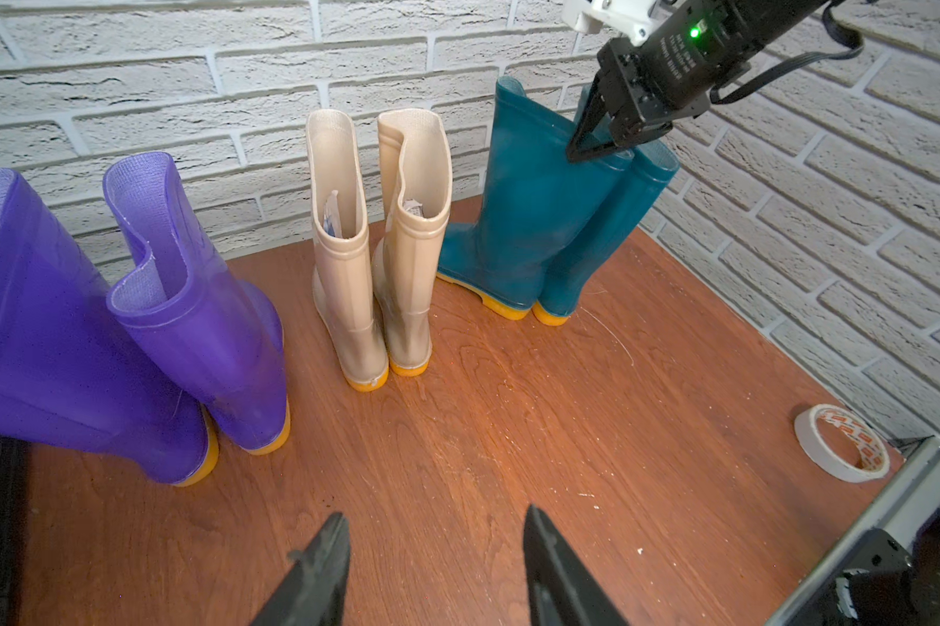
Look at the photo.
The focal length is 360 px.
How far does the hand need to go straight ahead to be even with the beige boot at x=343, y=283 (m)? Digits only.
0.201

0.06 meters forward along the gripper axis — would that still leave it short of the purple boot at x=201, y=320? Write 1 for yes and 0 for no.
1

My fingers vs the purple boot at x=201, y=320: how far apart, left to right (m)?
left: 0.146

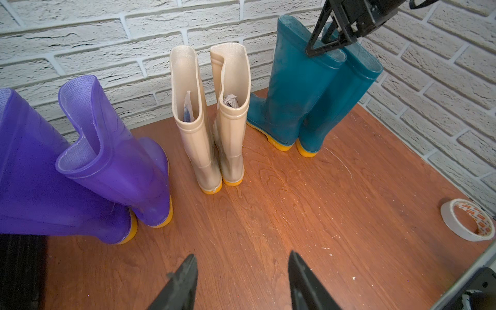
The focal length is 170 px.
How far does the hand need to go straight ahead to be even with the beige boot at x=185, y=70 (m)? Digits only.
0.273

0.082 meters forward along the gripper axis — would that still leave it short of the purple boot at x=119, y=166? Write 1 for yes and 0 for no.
1

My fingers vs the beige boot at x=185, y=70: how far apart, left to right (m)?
left: 0.102

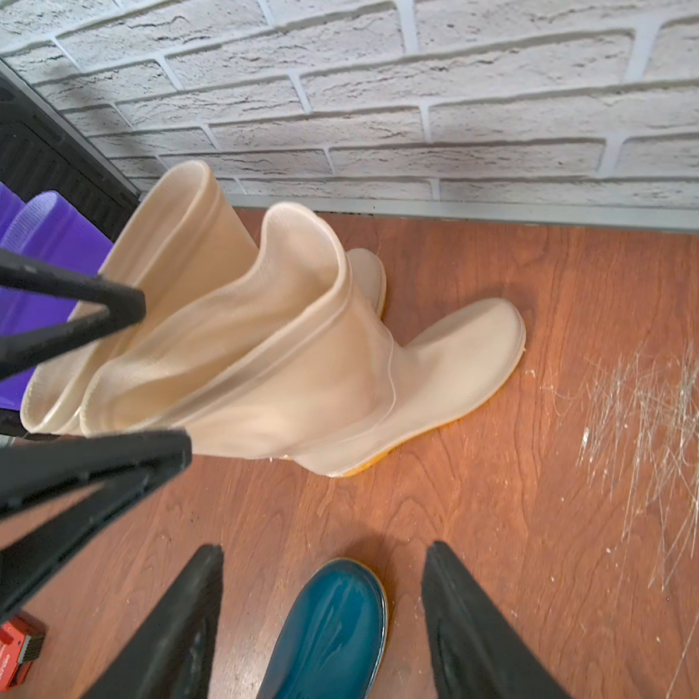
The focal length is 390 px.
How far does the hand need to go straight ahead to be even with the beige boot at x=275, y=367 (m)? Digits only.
0.104

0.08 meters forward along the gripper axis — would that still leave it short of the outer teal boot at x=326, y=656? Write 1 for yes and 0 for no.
1

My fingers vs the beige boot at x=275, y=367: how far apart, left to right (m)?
left: 0.025

